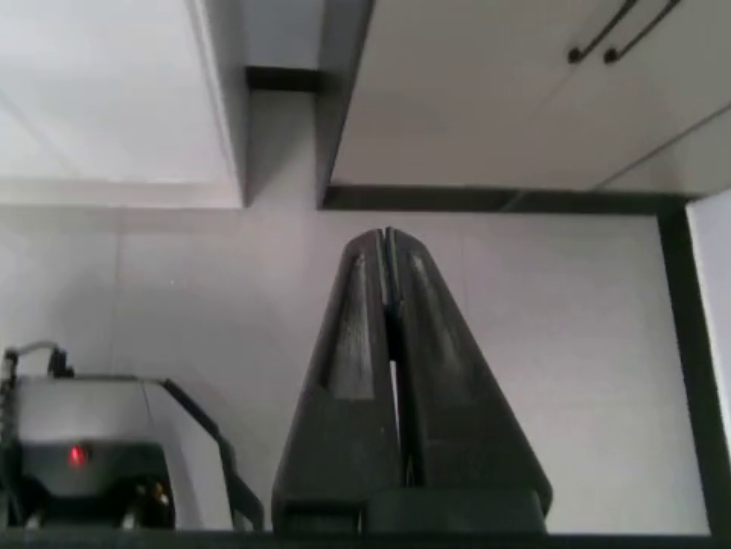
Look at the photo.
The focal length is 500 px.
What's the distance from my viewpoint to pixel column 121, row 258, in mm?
About 1083 millimeters.
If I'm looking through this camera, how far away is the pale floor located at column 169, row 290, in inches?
About 43.2 inches.
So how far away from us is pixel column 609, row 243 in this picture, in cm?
The depth is 131.9 centimeters.
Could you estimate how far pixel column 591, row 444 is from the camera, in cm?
123.9 centimeters or so.
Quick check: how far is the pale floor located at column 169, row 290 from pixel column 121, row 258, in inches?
It's about 5.0 inches.
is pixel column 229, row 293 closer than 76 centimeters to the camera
no
